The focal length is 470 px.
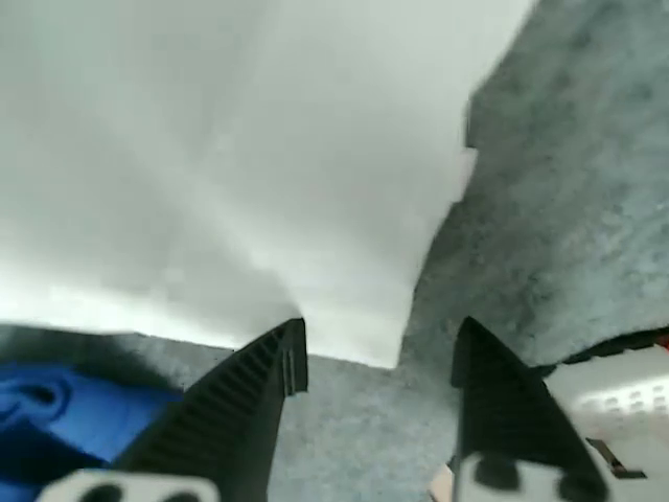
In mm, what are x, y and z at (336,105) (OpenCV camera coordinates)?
(1, -32, 103)

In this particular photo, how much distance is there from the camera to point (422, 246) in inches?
5.25

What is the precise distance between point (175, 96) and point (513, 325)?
0.431 feet

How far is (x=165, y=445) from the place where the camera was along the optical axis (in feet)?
0.278

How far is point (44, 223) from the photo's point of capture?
0.101 metres

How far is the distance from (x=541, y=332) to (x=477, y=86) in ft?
0.331

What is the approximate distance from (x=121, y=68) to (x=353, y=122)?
0.157 feet

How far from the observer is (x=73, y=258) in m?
0.108

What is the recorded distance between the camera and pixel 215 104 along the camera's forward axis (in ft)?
0.314

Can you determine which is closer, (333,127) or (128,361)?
(333,127)

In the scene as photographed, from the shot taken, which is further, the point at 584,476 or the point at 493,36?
the point at 493,36

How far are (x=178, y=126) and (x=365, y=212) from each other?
0.050 metres

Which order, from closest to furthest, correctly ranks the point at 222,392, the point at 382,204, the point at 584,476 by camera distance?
1. the point at 584,476
2. the point at 222,392
3. the point at 382,204

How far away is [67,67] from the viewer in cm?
8.5

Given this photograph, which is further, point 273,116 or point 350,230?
point 350,230

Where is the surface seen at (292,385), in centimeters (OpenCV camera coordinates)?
(-1.0, 3.4, 12.1)

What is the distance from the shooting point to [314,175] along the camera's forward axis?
11.1 cm

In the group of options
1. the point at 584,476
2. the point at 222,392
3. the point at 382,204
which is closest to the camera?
the point at 584,476

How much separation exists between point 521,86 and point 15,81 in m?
0.105

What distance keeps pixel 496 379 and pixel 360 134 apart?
0.061 meters

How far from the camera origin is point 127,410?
117 mm

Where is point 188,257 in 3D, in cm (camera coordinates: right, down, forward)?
(-3.5, 0.1, 11.5)

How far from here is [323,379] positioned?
0.511 ft
